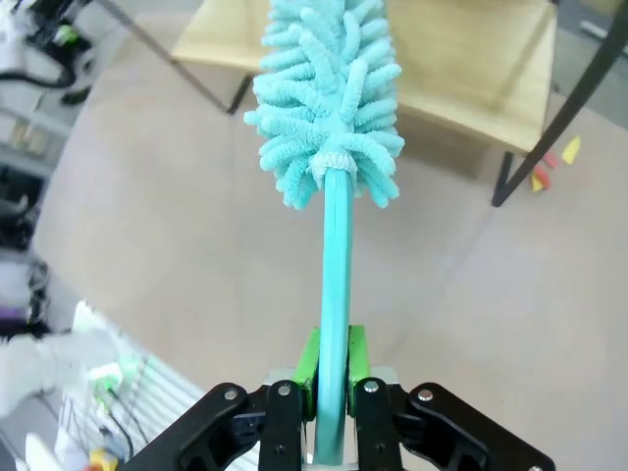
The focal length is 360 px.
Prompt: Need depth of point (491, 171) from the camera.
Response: approximately 39.0 centimeters

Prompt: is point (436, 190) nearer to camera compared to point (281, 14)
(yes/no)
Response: no

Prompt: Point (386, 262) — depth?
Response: approximately 42.7 centimeters

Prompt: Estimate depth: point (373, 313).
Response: approximately 42.5 centimeters

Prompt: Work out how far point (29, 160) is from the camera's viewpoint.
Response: approximately 170.8 centimeters

